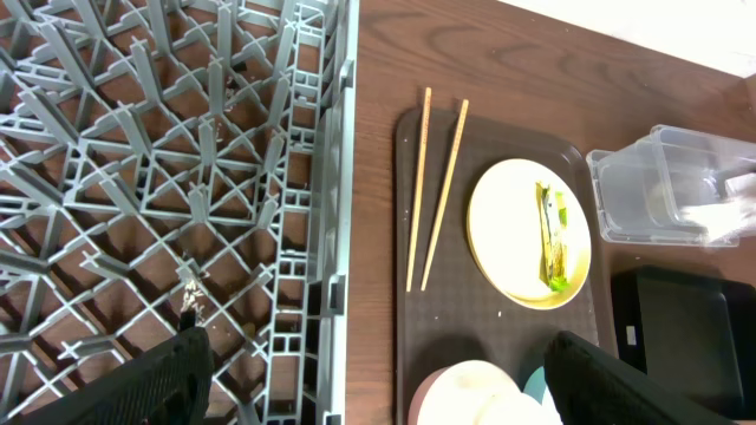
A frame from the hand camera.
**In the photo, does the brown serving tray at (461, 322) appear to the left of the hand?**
No

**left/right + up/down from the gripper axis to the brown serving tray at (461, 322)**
Right by 8.8cm and down by 22.0cm

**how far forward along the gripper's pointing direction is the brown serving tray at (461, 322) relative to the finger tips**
~25.3cm

